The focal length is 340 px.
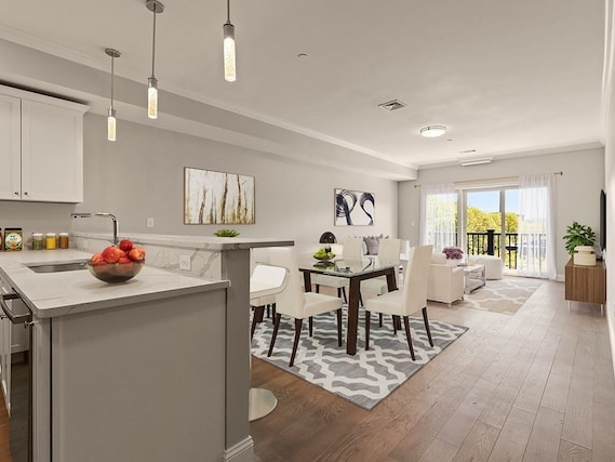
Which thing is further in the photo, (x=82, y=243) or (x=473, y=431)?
(x=82, y=243)

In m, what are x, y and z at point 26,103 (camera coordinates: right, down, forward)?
(-2.35, -1.07, 2.86)

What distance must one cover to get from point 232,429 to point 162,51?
2.90 metres

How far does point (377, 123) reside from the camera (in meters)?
4.86

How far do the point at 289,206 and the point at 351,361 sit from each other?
3516 millimetres

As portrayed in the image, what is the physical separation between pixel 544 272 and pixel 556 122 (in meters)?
3.09

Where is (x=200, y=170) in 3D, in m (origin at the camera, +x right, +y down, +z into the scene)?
(-1.42, -0.81, 4.53)

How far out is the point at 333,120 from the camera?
186 inches

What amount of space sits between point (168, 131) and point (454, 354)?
396cm

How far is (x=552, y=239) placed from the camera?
21.3 ft

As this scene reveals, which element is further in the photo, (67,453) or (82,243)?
(82,243)

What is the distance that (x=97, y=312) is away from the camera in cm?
116

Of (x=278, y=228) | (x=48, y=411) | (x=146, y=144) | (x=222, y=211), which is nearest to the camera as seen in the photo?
(x=48, y=411)

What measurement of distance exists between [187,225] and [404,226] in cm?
587

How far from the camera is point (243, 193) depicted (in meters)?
5.05

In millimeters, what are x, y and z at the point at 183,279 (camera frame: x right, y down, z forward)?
(-553, 216, 1515)

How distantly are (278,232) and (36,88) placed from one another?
353 cm

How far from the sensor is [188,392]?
1.38 metres

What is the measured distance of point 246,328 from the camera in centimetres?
159

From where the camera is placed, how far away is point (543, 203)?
6.62m

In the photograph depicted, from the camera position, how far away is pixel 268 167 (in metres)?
5.47

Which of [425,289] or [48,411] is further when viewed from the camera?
[425,289]

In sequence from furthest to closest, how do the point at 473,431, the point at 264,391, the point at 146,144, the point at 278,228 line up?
the point at 278,228, the point at 146,144, the point at 264,391, the point at 473,431
